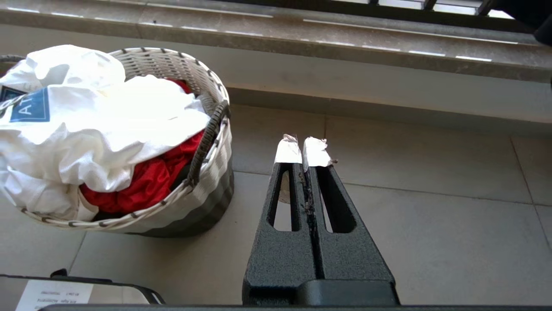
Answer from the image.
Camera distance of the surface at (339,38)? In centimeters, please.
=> ~67.8 centimeters.
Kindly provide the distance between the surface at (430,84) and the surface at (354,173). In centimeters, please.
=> ~31.2 centimeters.
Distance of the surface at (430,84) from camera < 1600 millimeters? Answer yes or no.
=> Yes.
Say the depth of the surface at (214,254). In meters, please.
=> ~0.701 meters.
